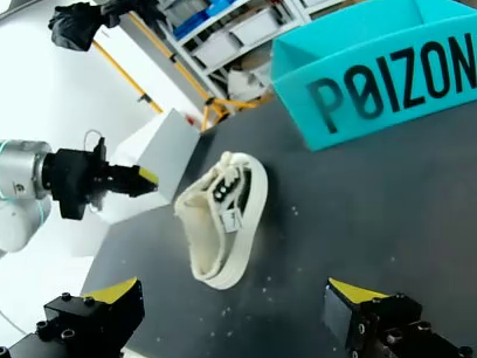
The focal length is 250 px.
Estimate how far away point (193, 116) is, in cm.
248.1
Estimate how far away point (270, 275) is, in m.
0.333
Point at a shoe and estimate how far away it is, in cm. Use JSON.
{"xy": [219, 210], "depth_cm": 37.0}
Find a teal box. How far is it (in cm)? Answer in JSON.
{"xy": [391, 60], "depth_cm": 26.3}
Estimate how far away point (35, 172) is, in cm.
27.7
